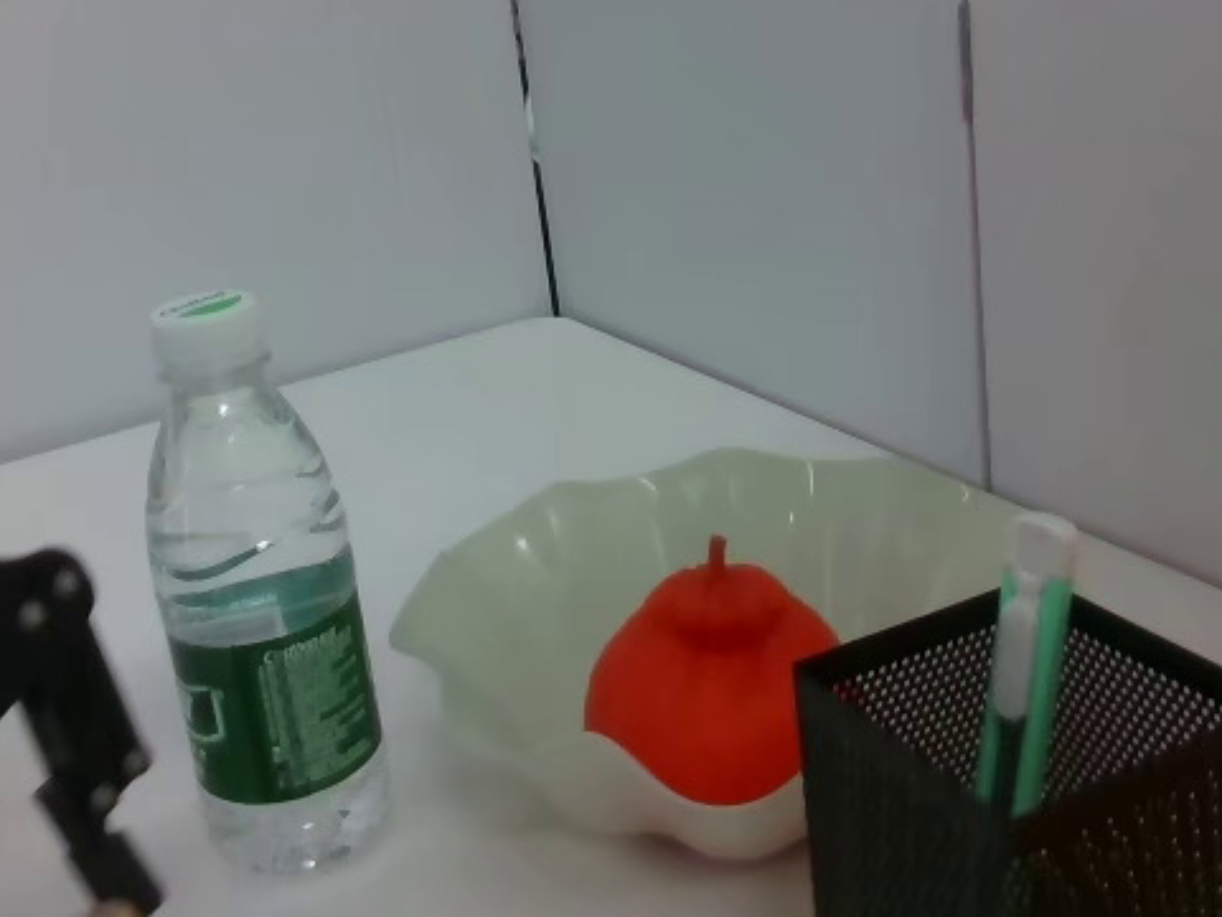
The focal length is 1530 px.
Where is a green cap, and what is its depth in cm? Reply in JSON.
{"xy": [212, 341], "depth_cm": 43.9}
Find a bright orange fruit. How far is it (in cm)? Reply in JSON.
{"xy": [710, 687], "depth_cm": 45.1}
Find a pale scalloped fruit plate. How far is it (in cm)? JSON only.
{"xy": [539, 590], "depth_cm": 57.1}
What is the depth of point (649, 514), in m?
0.594
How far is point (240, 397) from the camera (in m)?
0.450
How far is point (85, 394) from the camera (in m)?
0.895
